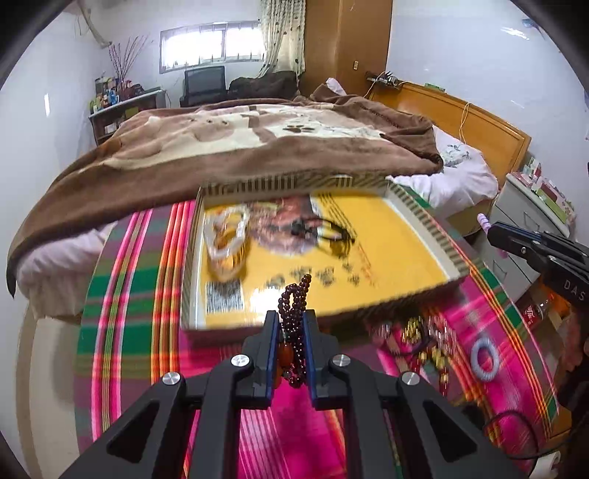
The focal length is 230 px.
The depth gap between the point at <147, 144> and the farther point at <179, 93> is one hundred fourteen centimetres.
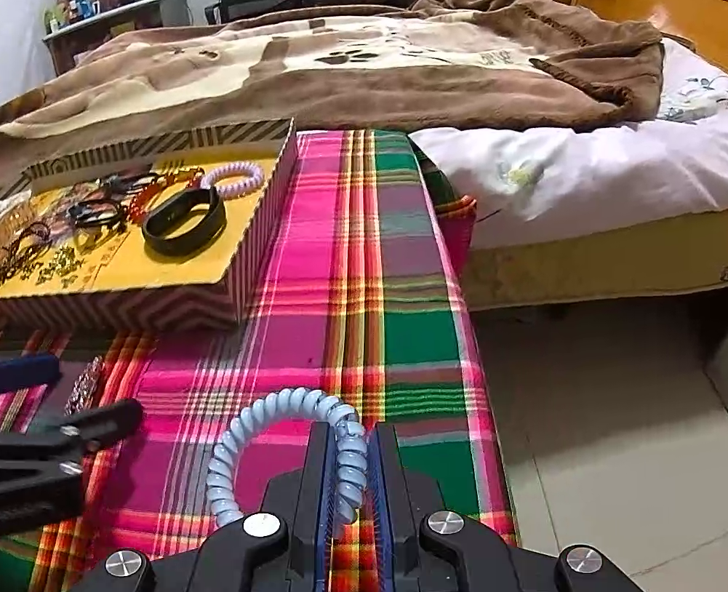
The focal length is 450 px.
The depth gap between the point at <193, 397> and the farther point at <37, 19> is one hundred thirty-seven centimetres.
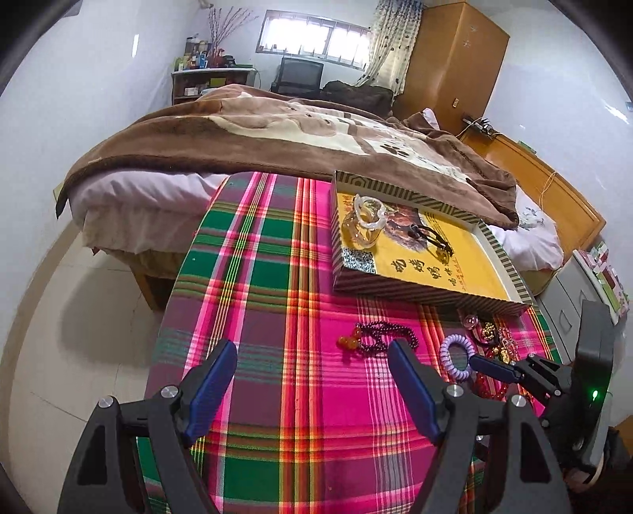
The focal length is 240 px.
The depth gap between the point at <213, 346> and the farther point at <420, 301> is eight centimetres.
